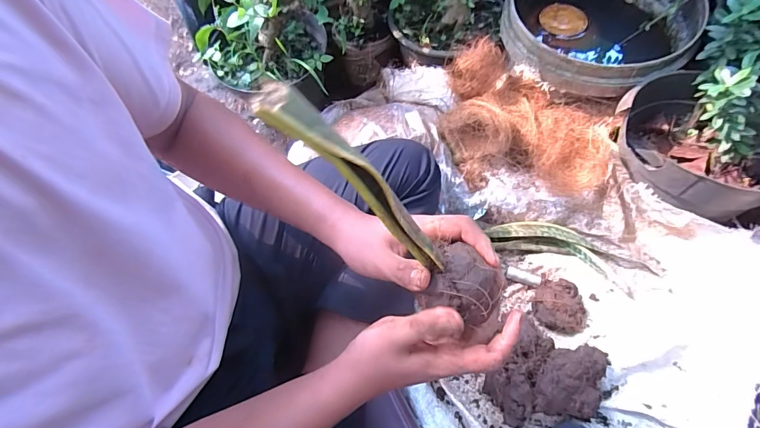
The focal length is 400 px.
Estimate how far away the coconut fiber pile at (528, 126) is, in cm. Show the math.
Opposite edges: (440, 119), (619, 119)
Real span: about 30.5 cm
Apparent span = 619 - 440 = 179 px
Distance = focal length * real span / apparent span = 400 * 30.5 / 179 = 68.2 cm
